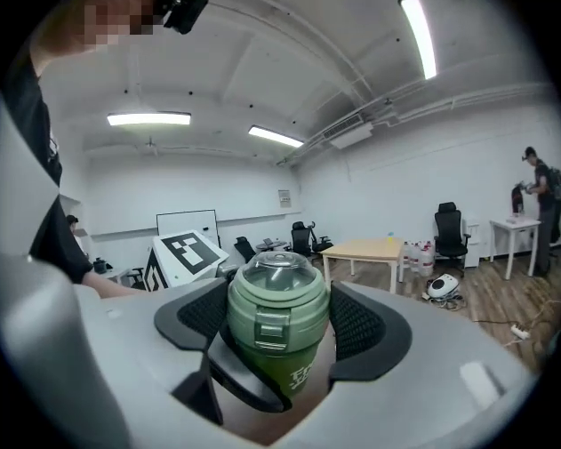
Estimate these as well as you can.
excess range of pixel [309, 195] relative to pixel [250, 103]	7.7 ft
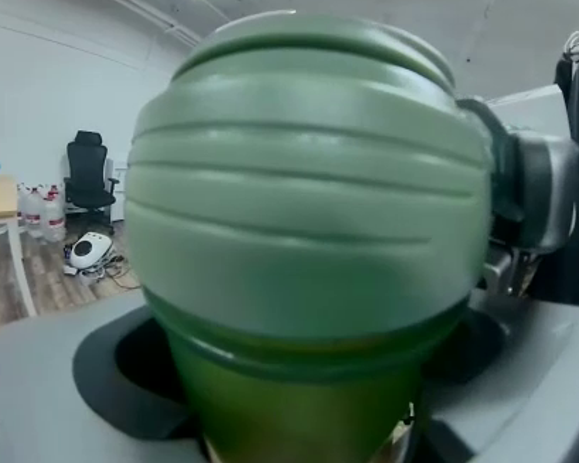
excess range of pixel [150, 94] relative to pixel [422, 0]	3.4 ft
